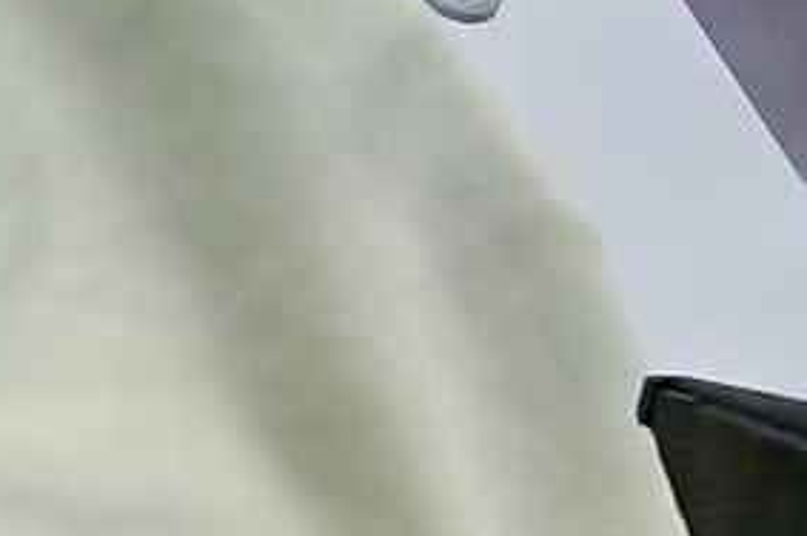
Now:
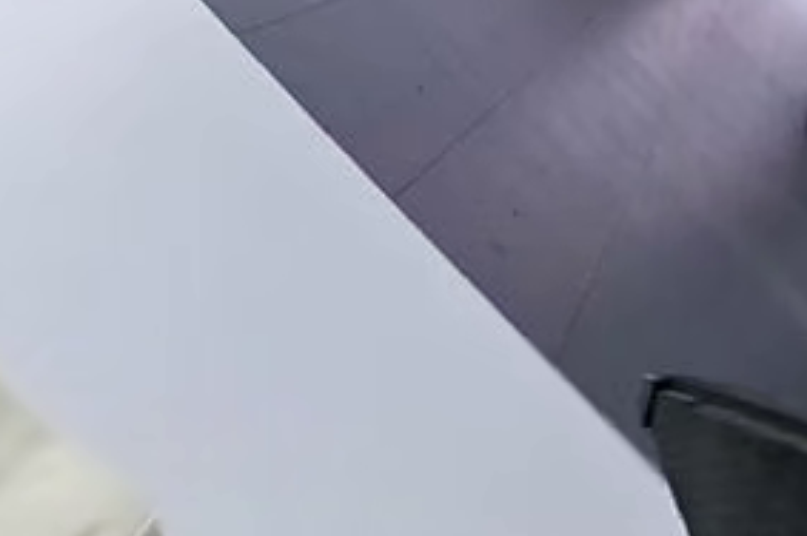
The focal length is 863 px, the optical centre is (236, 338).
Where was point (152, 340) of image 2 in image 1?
hidden
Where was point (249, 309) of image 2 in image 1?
out of view
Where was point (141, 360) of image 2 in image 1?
out of view
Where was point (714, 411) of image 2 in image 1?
on the gripper
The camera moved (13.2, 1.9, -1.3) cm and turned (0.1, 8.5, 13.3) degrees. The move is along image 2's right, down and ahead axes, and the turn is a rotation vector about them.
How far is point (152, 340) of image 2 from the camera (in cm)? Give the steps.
Match in image 1: hidden, so can't triangulate
Estimated depth ≈ 23.8 cm
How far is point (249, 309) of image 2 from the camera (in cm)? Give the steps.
Match in image 1: out of view, so can't triangulate
Estimated depth ≈ 26.4 cm
